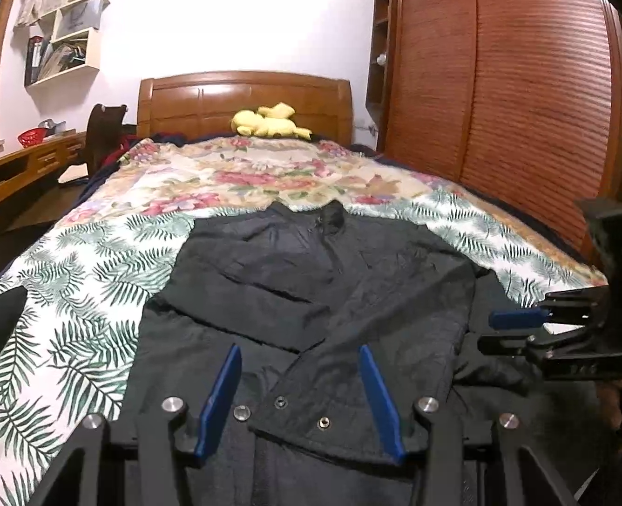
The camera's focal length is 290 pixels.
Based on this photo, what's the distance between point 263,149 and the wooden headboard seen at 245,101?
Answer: The distance is about 0.51 metres.
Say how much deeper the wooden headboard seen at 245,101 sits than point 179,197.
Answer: 0.92 metres farther.
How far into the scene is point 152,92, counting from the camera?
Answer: The depth is 1.46 metres.
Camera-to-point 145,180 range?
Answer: Approximately 0.93 metres.
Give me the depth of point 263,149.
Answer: About 1.47 metres from the camera.
